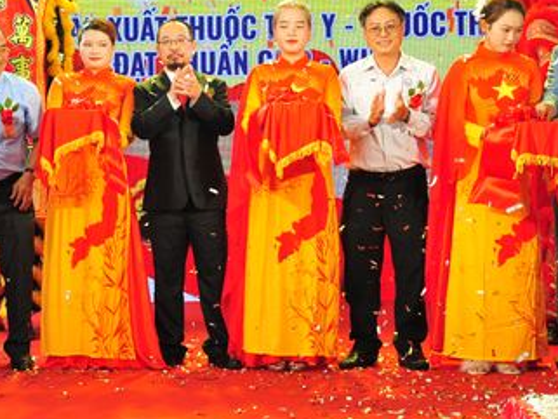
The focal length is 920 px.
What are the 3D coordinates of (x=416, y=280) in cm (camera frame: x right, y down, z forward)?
(58, 30, 394)

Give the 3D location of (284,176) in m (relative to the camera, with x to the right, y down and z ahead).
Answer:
(0.02, -0.14, 3.85)

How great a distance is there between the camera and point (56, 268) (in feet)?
12.7

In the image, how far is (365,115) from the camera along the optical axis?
394 cm

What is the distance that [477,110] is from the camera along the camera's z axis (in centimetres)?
386

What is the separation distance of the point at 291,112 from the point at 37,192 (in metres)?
1.16

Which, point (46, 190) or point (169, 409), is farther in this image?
point (46, 190)

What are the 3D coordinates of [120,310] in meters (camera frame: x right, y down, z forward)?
(-0.67, 0.43, 3.88)

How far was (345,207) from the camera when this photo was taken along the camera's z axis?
399 centimetres

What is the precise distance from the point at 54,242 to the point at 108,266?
25cm

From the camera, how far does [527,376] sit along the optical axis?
377 centimetres

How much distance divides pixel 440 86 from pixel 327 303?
42.5 inches

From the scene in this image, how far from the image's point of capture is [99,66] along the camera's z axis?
392 cm

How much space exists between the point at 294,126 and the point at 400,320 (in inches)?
37.3

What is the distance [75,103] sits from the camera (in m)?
3.90

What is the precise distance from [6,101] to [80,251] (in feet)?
2.46

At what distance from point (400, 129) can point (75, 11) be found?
7.03 feet

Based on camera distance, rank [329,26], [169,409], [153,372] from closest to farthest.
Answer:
[169,409], [153,372], [329,26]

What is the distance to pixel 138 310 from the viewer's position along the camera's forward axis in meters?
3.92

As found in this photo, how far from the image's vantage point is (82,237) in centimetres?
386

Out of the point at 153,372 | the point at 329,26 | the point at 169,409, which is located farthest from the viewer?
the point at 329,26
